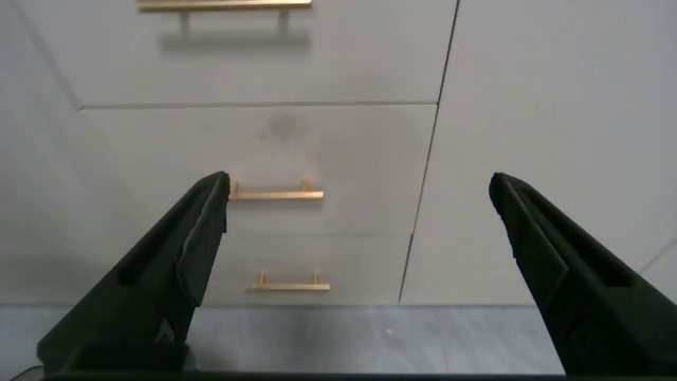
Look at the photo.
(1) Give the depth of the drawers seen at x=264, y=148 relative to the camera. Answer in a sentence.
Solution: The camera is 390 mm from the drawers seen at x=264, y=148.
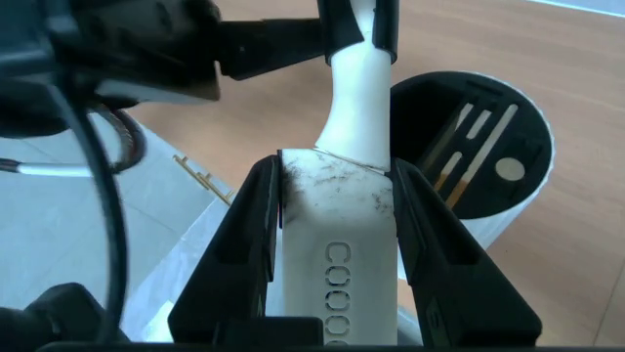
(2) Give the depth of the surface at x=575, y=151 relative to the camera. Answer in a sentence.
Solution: The camera is 443 mm from the surface at x=575, y=151.
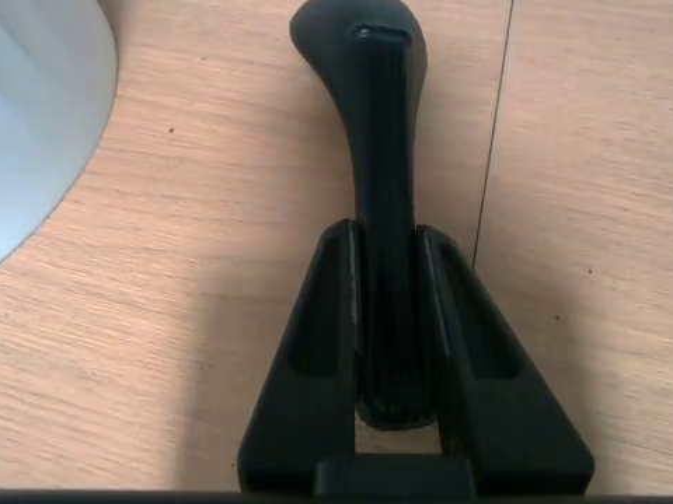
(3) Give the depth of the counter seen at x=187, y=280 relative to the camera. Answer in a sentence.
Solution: The camera is 153 mm from the counter seen at x=187, y=280.
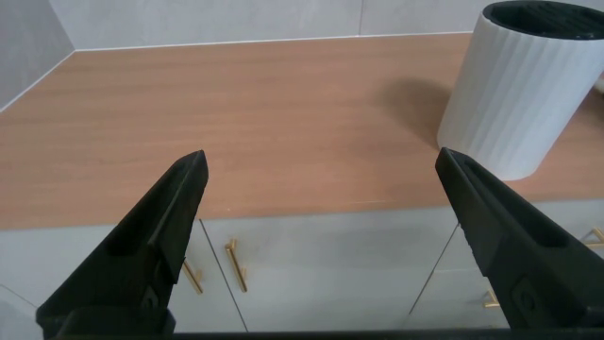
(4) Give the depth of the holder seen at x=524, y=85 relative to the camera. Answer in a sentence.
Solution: The camera is 326 mm from the holder seen at x=524, y=85.
